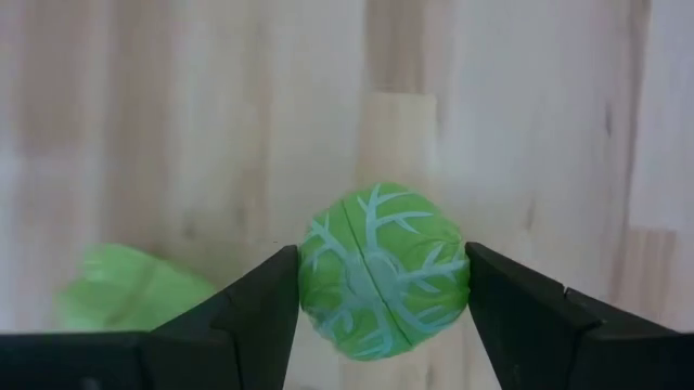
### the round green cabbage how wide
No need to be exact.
5 cm

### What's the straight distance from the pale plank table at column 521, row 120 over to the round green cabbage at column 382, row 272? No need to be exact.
12 cm

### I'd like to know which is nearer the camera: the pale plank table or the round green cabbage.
the round green cabbage

